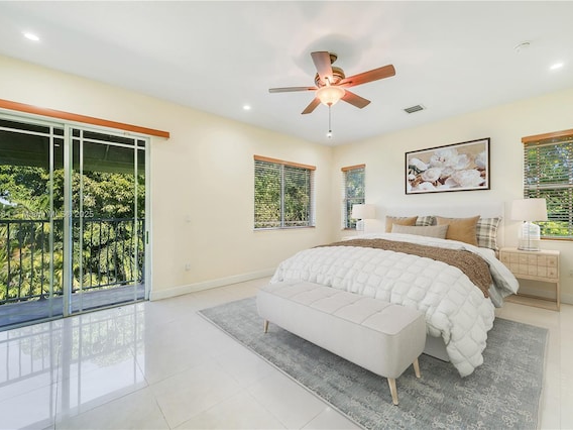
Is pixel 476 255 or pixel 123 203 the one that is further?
pixel 123 203

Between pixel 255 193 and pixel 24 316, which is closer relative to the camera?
pixel 24 316

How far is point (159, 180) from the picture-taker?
3516 millimetres

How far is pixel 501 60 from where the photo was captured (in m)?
2.57

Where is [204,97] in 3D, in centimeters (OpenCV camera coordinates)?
(-110, -157, 345)

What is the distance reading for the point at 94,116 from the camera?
3046 mm

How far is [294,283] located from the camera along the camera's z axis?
8.22 feet

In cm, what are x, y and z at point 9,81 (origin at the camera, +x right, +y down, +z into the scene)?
(-276, -133, 258)

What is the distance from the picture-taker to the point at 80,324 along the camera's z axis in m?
2.73

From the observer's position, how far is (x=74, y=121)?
2.91m

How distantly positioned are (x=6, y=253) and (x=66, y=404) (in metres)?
2.21

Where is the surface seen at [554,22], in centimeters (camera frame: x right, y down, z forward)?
(217, -156, 208)

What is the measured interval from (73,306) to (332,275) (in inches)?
118

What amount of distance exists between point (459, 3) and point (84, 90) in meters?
3.77

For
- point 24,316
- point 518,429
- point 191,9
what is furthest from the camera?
point 24,316

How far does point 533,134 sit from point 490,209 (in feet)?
3.57

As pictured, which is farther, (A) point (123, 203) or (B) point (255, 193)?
(B) point (255, 193)

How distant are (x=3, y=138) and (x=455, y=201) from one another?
5796 mm

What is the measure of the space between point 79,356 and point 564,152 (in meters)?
5.72

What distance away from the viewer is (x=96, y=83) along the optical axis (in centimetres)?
306

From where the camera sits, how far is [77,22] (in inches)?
83.3

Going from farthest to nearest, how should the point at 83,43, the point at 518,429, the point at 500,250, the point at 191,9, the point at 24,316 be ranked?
the point at 500,250
the point at 24,316
the point at 83,43
the point at 191,9
the point at 518,429

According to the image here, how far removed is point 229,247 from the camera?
14.0ft
